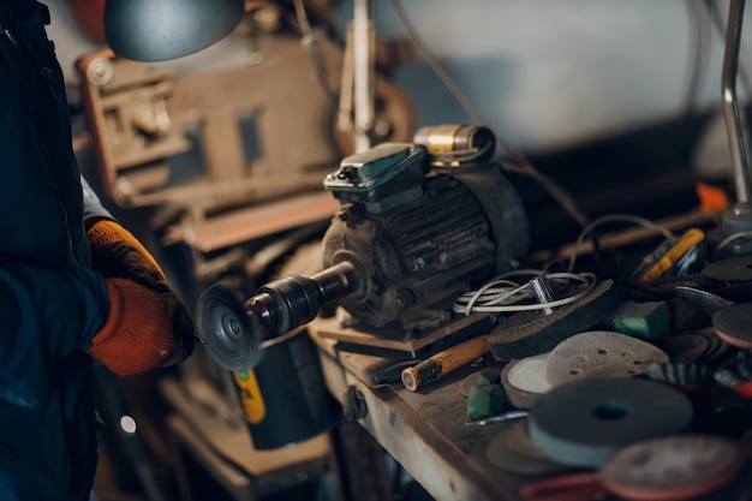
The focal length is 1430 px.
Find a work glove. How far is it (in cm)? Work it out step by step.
Position in the image: (136, 305)
Edge pixels: (107, 219), (156, 367)
Span in the image = sqrt((156 - 107)^2 + (367 - 219)^2) = 156 px
Physical span ≈ 17.4 cm
Distance = focal length * physical span / span in the image = 1430 * 17.4 / 156 = 159.5 cm
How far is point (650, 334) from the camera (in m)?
1.60
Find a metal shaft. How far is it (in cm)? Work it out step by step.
Position in the image: (300, 297)
Edge pixels: (254, 314), (354, 273)
Span in the image = sqrt((354 - 254)^2 + (314 - 273)^2) = 108 px
Physical span ≈ 12.7 cm
Distance = focal length * physical span / span in the image = 1430 * 12.7 / 108 = 168.2 cm
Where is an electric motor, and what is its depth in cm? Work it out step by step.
Position in the image: (385, 251)
Edge pixels: (204, 340), (512, 186)
Span in the image = sqrt((512 - 204)^2 + (340 - 186)^2) = 344 px
Physical span ≈ 42.2 cm
Distance = focal length * physical span / span in the image = 1430 * 42.2 / 344 = 175.4 cm
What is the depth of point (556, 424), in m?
1.41
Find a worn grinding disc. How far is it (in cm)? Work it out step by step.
Position in the image: (604, 417)
Edge pixels: (529, 430), (691, 403)
Span in the image = sqrt((691 - 529)^2 + (430 - 403)^2) = 164 px
Physical span ≈ 16.4 cm
Distance = focal length * physical span / span in the image = 1430 * 16.4 / 164 = 143.0 cm
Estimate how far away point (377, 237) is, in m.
1.73
